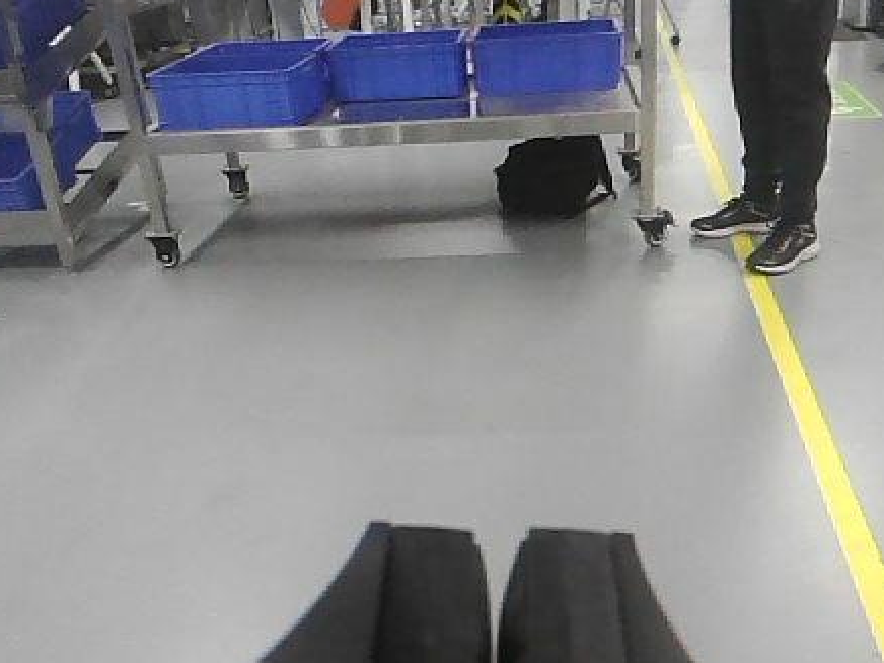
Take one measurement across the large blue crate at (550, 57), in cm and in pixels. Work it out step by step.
Real size ~ 41.6 cm
Edge pixels: (475, 61), (621, 54)
Size in pixels = sqrt((621 - 475)**2 + (61 - 54)**2) = 146 px
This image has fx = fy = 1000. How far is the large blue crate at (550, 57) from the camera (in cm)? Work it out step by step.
Depth = focal length * real size / size in pixels = 1000 * 41.6 / 146 = 284.9 cm
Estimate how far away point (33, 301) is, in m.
2.641
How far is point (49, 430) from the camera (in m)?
2.015
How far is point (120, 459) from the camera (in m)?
1.899
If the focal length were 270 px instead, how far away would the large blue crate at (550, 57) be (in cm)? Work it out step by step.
Depth = focal length * real size / size in pixels = 270 * 41.6 / 146 = 76.9 cm
